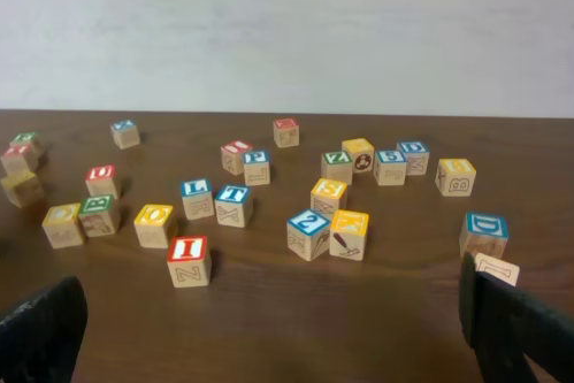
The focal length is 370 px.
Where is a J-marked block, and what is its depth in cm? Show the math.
Pixel: (456, 170)
Endpoints: (455, 159), (455, 196)
Apparent span = 196 - 159 = 37 px
True span ≈ 4.1 cm
Depth = focal length × true span / apparent span = 370 × 4.1 / 37 = 41.0 cm
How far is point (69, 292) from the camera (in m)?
0.09
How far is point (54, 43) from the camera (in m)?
0.63
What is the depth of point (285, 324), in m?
0.28
